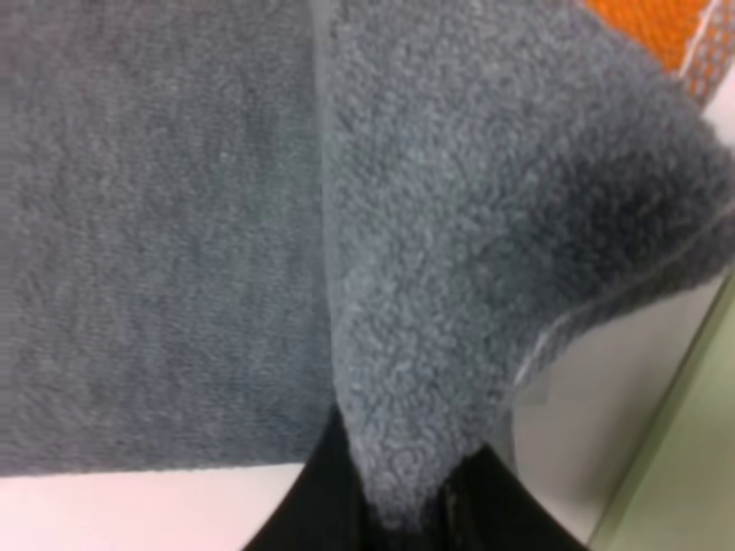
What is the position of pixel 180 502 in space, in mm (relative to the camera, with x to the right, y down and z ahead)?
(-62, 74, 231)

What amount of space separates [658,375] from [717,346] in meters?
0.02

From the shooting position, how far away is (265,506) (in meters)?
0.24

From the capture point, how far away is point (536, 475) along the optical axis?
0.25 metres

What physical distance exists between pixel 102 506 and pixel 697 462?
209 mm

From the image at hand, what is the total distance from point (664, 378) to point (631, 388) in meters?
0.01

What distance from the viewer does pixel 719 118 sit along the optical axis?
0.21 metres

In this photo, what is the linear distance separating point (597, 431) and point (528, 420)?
0.03 m

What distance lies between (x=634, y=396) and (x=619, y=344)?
0.02m

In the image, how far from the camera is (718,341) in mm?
245

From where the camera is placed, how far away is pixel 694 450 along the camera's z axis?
25.8 cm

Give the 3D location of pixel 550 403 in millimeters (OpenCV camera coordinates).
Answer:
(63, 44, 243)

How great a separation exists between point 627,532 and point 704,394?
0.06 meters

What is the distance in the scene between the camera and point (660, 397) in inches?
9.86

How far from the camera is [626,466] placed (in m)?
0.26

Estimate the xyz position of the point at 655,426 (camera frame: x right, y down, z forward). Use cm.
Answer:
(10.3, 5.4, 25.6)

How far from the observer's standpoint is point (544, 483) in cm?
25.4

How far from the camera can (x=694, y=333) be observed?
24.3 centimetres
